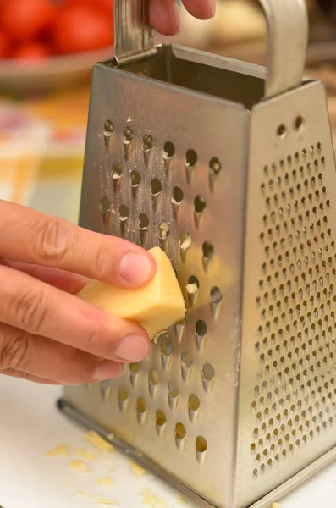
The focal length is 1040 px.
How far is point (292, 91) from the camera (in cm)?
40.5
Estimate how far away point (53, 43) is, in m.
1.003
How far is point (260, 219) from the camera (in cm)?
41.0
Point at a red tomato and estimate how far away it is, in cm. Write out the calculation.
Pixel: (82, 30)
Endpoints: (53, 34), (112, 27)
Span in pixels = sqrt((112 - 53)^2 + (34 - 27)^2) = 59 px
Physical span ≈ 5.5 cm
Distance from the camera = focal length * physical span / span in pixels = 1040 * 5.5 / 59 = 96.9 cm
